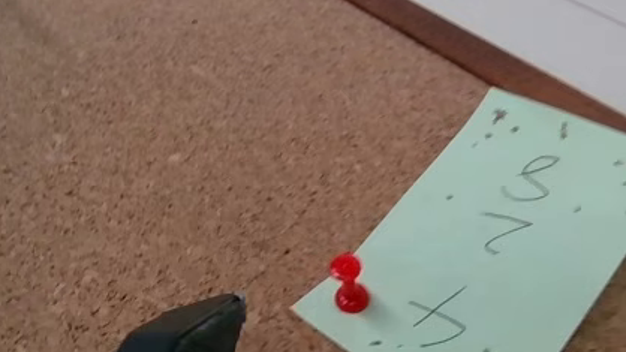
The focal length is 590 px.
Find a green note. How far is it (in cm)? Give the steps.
Pixel: (508, 250)
Edge pixels: (418, 179), (589, 311)
Size in the image = √((589 − 418)² + (311 − 179)²) = 216 px
Real size ≈ 5.1 cm
Depth = focal length × real size ÷ size in the image = 590 × 5.1 ÷ 216 = 13.9 cm
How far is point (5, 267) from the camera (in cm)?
13.5
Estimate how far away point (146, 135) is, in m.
0.17
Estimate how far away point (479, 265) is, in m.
0.13
